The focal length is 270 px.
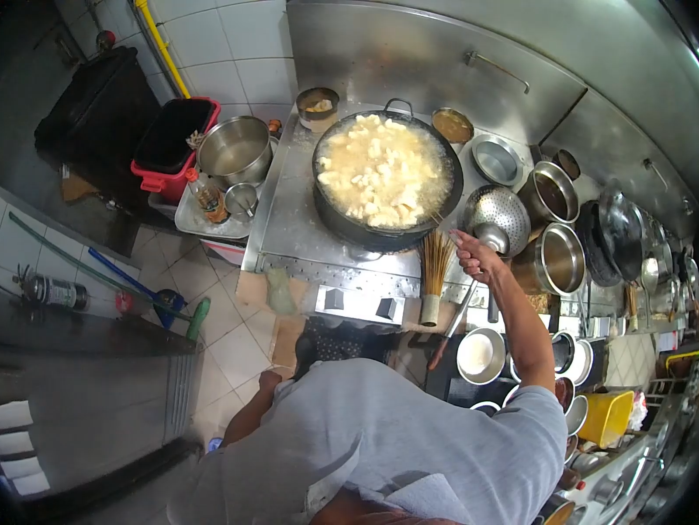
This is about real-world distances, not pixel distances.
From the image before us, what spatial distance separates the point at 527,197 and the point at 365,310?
692mm

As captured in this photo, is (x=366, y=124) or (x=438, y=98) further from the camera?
(x=438, y=98)

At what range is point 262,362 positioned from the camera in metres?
1.358

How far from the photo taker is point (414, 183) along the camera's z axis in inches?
28.12

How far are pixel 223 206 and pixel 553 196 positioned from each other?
118.6 centimetres

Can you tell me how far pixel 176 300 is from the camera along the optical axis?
137.3cm

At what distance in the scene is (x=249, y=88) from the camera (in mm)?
1028

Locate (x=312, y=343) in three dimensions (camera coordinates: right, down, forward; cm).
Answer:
(-19.9, 43.8, 140.1)

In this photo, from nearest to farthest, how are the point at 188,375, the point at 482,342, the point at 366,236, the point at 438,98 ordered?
the point at 482,342 → the point at 366,236 → the point at 438,98 → the point at 188,375

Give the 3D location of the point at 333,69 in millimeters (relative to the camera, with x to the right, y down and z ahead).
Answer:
(-66, -828, 938)

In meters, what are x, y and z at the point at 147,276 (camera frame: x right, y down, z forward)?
(-1.264, 0.105, 1.333)

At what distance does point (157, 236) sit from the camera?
1.467 meters

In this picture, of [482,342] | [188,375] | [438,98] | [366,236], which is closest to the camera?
[482,342]

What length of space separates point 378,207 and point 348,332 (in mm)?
903

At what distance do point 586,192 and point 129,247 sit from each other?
8.580 ft

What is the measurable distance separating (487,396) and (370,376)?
1.864 feet

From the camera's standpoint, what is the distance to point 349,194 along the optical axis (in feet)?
2.274

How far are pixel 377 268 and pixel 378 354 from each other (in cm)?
72.5

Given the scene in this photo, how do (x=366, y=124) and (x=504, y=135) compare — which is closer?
(x=366, y=124)

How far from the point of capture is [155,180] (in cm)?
83.0

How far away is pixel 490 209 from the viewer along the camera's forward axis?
32.31 inches

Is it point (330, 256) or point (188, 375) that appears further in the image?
point (188, 375)

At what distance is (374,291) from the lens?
81.5 cm
